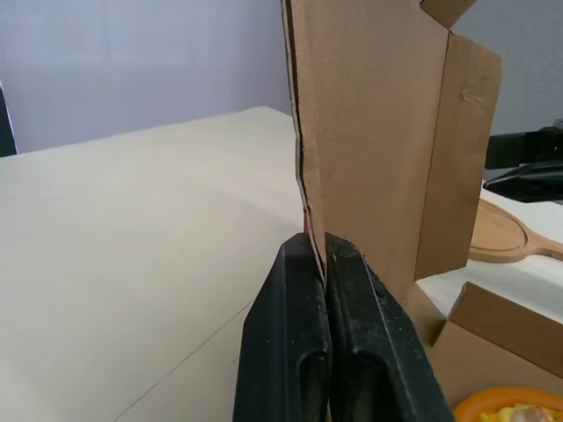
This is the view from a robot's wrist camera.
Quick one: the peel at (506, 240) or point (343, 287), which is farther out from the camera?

the peel at (506, 240)

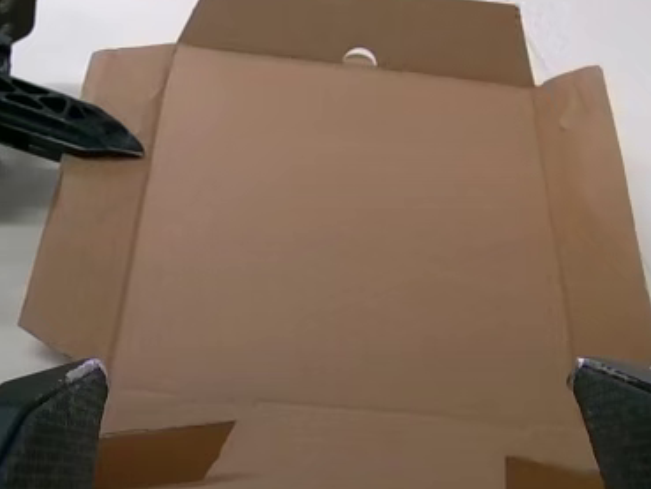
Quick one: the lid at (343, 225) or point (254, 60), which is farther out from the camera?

point (254, 60)

